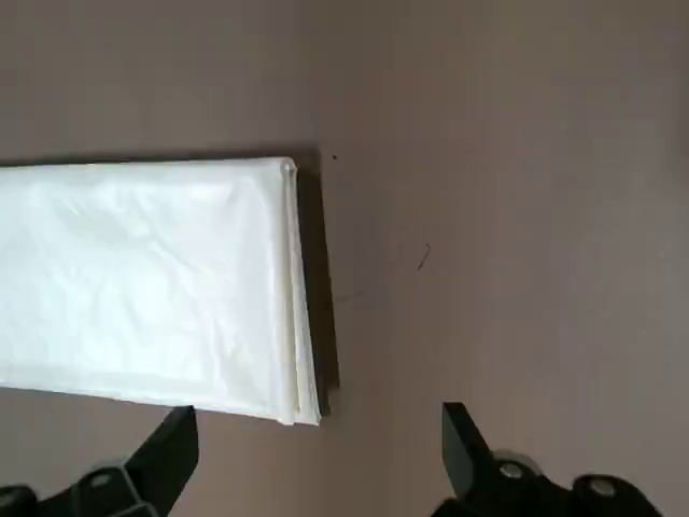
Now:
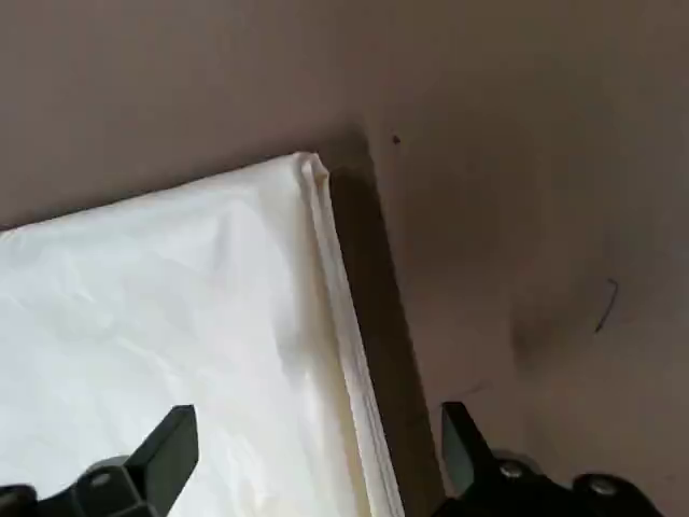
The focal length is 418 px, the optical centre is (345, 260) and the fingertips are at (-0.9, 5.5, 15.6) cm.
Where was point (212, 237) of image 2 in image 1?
[226, 194]
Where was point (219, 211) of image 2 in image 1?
[233, 180]
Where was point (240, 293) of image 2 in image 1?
[238, 227]
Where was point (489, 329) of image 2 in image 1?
[366, 261]
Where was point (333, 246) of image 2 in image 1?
[293, 207]
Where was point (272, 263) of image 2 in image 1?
[260, 213]
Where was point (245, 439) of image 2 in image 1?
[225, 312]
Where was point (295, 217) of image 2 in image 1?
[275, 190]
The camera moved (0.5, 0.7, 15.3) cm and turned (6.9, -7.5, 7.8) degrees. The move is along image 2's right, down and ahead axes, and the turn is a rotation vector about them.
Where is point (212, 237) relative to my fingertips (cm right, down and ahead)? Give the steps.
Match in image 1: (226, 194)
Lens distortion: small
Without the rotation = (226, 194) rotated by (-6.9, 7.5, -7.8) degrees = (280, 258)
Disparity in x = 280 - 212 = 68 px
Pixels from centre = 280 - 345 = -65 px
Depth = (focal length * move right - pixels from centre * move ahead) / disparity = (418 * 0.5 - (-65) * 15.3) / 68 = (209 - (-994.5)) / 68 = 1203.5 / 68 = 17.7 cm
Right of the camera = (x - centre x) * depth / focal length = (212 - 345) * 17.7 / 418 = -5.6 cm
Down from the camera = (y - centre y) * depth / focal length = (237 - 260) * 17.7 / 418 = -1.0 cm
From the fingertips = (right, down, depth) - fingertips = (-5.6, -1.0, 17.7) - (-0.9, 5.5, 15.6) = (-4.7, -6.5, 2.1) cm
Would the fingertips close on that exact spot? no
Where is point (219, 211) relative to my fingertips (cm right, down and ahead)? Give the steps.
Match in image 1: (233, 180)
Lens distortion: small
Without the rotation = (233, 180) rotated by (-6.9, 7.5, -7.8) degrees = (285, 244)
Disparity in x = 285 - 219 = 66 px
Pixels from centre = 285 - 345 = -60 px
Depth = (focal length * move right - pixels from centre * move ahead) / disparity = (418 * 0.5 - (-60) * 15.3) / 66 = (209 - (-918)) / 66 = 1127 / 66 = 17.1 cm
Right of the camera = (x - centre x) * depth / focal length = (219 - 345) * 17.1 / 418 = -5.2 cm
Down from the camera = (y - centre y) * depth / focal length = (211 - 260) * 17.1 / 418 = -2.0 cm
From the fingertips = (right, down, depth) - fingertips = (-5.2, -2.0, 17.1) - (-0.9, 5.5, 15.6) = (-4.3, -7.5, 1.5) cm
Would the fingertips close on that exact spot? no
